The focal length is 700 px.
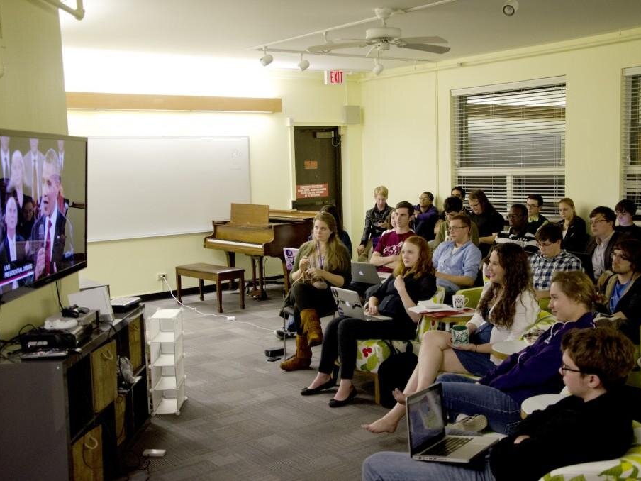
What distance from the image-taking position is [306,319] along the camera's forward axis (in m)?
5.99

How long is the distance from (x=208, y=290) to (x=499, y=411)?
6891 millimetres

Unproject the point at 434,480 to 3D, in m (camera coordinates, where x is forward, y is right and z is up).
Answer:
(2.73, 0.44, -0.93)

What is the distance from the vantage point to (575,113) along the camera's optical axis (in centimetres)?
833

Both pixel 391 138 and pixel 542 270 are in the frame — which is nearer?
pixel 542 270

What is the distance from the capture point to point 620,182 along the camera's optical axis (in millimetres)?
7938

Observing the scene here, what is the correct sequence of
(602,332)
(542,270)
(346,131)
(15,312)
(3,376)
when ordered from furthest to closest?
(346,131) > (542,270) > (15,312) > (3,376) > (602,332)

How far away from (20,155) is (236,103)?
6.22 m

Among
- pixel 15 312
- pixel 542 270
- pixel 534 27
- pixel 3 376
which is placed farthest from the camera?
pixel 534 27

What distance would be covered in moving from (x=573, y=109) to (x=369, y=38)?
3.21 m

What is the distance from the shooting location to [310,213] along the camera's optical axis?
9408 millimetres

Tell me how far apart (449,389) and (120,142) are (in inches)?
266

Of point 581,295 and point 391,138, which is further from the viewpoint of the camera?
point 391,138

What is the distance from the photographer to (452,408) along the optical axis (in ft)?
11.5

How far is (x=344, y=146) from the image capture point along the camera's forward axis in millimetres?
11310

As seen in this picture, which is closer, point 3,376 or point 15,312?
point 3,376

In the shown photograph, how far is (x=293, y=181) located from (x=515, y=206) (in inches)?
144

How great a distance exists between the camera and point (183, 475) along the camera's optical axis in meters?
4.06

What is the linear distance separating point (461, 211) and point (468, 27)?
242 centimetres

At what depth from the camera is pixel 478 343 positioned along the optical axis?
4.51 metres

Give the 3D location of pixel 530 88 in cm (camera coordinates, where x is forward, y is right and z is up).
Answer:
(890, 266, 193)

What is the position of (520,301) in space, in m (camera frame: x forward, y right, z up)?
(4.27, 1.22, -0.37)

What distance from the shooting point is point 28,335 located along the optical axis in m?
3.57
